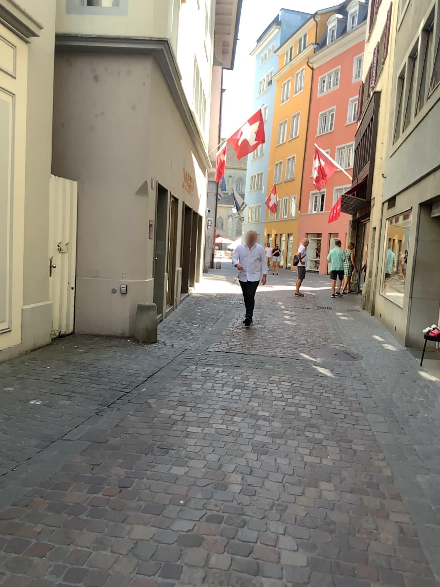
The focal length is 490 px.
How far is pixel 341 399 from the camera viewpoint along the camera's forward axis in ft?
15.5

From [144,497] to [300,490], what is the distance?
2.97 ft

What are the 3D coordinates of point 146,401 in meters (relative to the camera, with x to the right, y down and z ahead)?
(-0.65, 0.96, 4.29)

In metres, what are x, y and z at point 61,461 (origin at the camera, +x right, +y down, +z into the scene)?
(-1.00, 1.07, 3.08)

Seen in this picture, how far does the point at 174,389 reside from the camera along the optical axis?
4.66 meters

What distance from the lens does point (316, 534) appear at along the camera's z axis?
95.7 inches

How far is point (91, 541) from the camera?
226cm

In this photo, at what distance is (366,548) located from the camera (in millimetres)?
2350

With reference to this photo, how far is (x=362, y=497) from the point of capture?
9.33ft

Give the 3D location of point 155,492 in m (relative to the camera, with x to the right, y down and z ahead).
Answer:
(-0.36, 1.12, 2.72)

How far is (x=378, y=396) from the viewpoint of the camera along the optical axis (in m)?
4.89

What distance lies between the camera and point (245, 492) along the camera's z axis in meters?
2.78

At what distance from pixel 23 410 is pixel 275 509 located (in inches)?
89.2

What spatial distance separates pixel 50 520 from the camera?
95.0 inches
